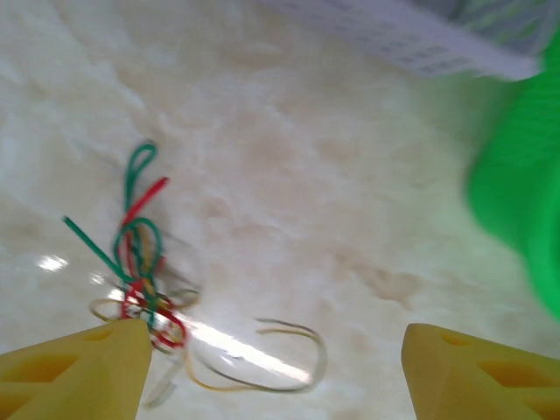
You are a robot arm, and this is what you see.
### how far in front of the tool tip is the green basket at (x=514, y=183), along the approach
Around 114 mm

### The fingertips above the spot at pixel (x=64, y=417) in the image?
Yes

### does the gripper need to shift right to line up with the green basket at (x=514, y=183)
Yes

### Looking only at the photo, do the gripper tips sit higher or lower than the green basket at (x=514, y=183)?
Lower

